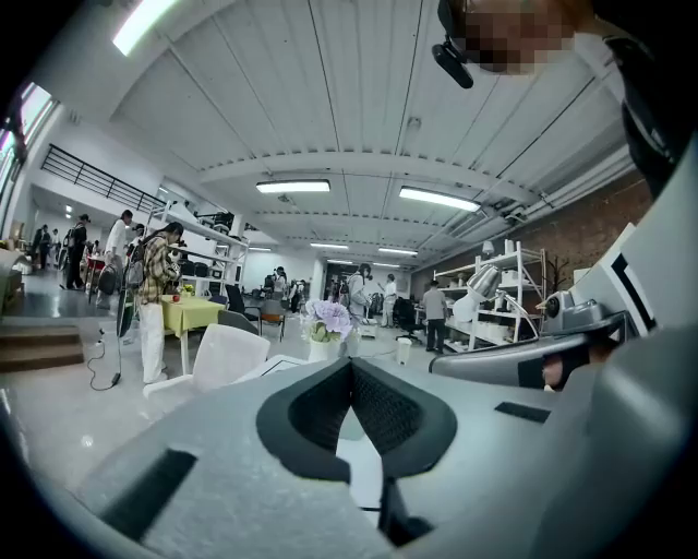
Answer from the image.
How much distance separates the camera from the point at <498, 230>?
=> Somewhere near 2.60 meters.
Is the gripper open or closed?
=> Closed, with the tips touching
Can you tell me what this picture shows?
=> A fisheye view past a gripper's dark jaws into a large, bright room with several people, tables, chairs, white shelves and a vase of pale purple flowers.
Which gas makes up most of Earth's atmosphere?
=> Nitrogen
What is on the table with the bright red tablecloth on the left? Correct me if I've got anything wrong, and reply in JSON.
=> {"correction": "The tablecloth is yellow-green, not bright red.", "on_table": "at least one small red object"}
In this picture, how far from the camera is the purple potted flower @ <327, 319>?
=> The depth is 0.38 meters.
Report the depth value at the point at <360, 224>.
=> Depth: 3.78 meters.
